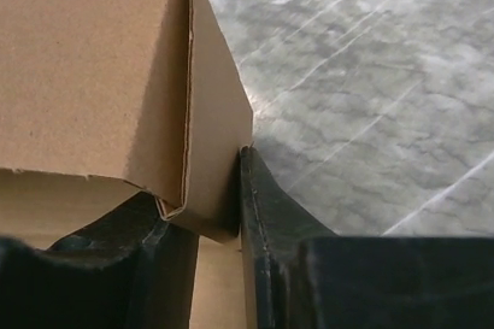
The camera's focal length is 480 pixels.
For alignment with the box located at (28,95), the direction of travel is left.
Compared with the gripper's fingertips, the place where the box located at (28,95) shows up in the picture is higher.
